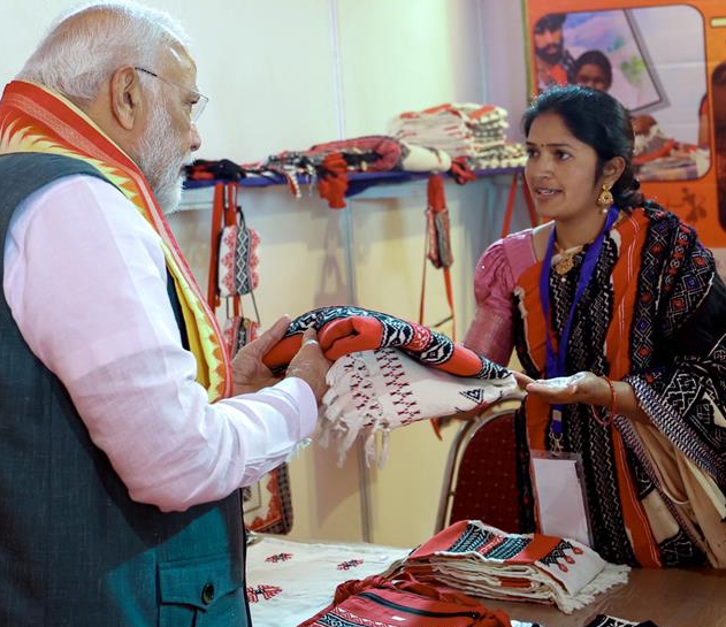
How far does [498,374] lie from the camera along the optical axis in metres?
2.02

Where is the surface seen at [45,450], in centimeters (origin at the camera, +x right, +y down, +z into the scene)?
(-37, 16, 130)

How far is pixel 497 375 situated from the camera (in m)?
2.01

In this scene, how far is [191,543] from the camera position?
141 centimetres

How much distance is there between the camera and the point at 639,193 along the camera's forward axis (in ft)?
8.72

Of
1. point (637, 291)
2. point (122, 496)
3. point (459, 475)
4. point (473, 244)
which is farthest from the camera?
point (473, 244)

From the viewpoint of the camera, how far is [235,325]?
3.05m

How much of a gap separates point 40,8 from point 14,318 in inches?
68.3

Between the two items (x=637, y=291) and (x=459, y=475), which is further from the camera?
(x=459, y=475)

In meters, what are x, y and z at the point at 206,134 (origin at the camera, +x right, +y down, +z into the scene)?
(-0.48, -0.54, 3.38)

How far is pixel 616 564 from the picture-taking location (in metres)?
2.34

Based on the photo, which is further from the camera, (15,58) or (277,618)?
(15,58)

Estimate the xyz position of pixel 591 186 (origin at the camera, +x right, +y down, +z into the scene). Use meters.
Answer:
(0.54, -0.30, 2.62)

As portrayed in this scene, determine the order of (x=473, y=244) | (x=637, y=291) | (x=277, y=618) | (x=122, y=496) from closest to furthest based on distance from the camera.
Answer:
(x=122, y=496)
(x=277, y=618)
(x=637, y=291)
(x=473, y=244)

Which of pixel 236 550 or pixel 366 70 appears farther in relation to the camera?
pixel 366 70

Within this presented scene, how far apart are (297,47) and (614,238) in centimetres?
178

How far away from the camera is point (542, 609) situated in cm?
202

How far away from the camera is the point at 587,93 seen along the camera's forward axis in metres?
2.67

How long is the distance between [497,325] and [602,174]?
433mm

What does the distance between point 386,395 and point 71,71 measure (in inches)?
28.5

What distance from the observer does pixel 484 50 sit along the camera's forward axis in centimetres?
550

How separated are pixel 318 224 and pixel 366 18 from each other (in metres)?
0.95

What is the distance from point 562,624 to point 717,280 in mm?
880
